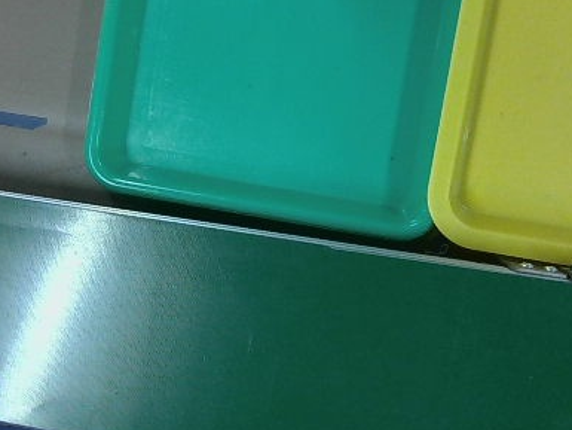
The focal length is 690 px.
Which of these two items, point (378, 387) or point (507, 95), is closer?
point (378, 387)

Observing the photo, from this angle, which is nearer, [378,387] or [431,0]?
[378,387]

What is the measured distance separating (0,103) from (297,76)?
223 mm

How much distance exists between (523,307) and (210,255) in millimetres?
198

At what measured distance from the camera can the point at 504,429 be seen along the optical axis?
1.413ft

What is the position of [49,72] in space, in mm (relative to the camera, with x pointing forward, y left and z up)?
(514, 175, 106)

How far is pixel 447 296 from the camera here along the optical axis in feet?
1.40

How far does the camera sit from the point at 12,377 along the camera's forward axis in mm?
455

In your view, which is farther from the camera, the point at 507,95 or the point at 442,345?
the point at 507,95

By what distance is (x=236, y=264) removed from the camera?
0.44 meters

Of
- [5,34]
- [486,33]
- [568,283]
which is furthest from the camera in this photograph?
[5,34]

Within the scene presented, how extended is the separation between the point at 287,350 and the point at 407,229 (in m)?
0.12

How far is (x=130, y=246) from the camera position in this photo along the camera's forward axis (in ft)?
1.45

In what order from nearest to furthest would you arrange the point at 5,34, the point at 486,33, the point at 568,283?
1. the point at 568,283
2. the point at 486,33
3. the point at 5,34

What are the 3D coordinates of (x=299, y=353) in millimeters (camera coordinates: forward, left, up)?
(438, -9, -88)

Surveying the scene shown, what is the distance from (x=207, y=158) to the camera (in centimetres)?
50.5

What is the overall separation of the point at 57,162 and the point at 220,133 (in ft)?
0.41

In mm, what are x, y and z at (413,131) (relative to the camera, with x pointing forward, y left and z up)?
(489, -91, 59)

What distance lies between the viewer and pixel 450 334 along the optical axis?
16.90 inches

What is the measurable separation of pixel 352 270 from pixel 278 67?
0.528ft

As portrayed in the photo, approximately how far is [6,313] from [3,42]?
204 millimetres

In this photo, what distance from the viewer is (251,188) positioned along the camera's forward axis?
497 mm

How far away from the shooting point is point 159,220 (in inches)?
17.30
